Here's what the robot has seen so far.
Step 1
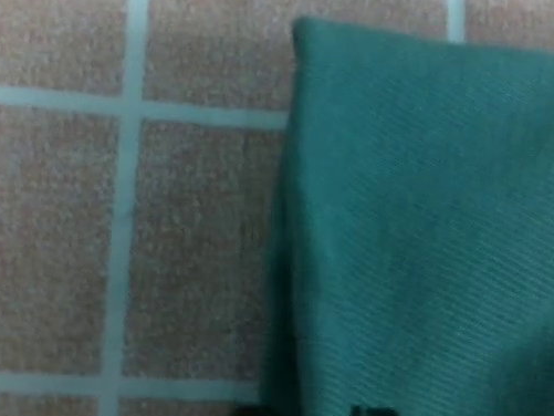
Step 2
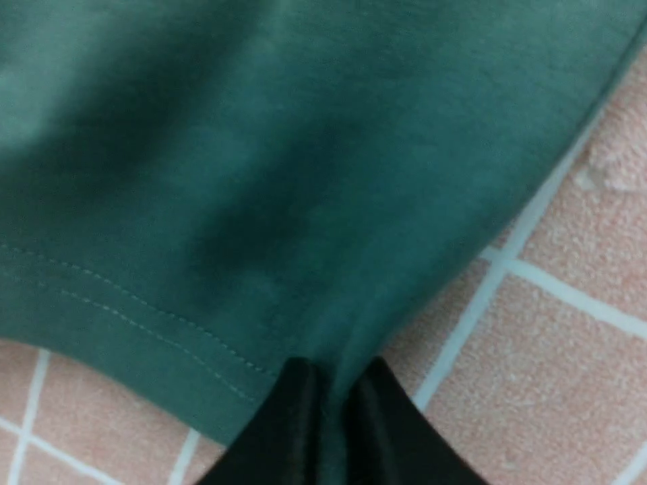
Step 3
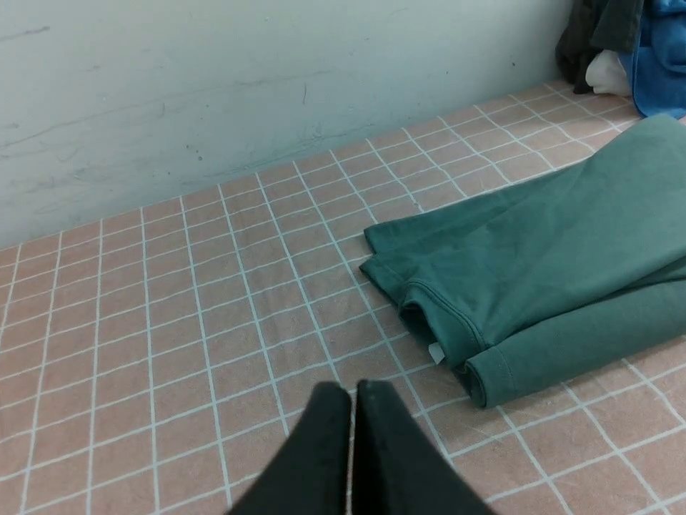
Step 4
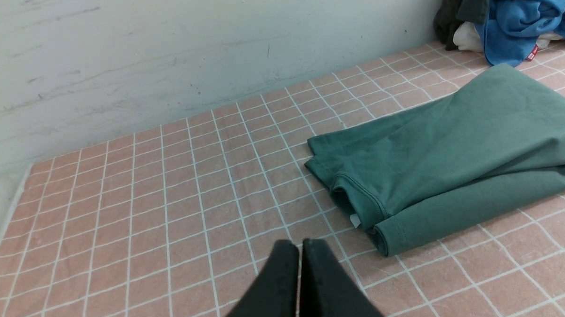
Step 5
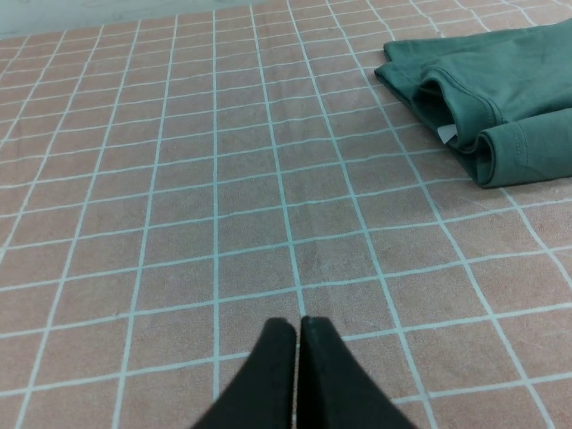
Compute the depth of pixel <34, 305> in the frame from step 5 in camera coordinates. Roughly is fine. About 13 in.
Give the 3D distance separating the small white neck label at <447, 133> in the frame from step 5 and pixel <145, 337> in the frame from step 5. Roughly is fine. About 10 in.
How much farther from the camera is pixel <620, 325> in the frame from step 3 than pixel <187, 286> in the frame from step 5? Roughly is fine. 5 in.
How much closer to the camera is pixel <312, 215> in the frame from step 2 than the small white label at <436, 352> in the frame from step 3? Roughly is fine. 14 in.
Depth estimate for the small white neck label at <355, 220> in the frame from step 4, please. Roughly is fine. About 19 in.
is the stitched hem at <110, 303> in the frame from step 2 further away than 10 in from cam No.
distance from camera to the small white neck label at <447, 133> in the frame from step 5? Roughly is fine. About 15 in.
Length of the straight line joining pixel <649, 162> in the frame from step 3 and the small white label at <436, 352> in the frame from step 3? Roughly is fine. About 10 in.
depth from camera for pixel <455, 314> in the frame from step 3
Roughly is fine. About 18 in.
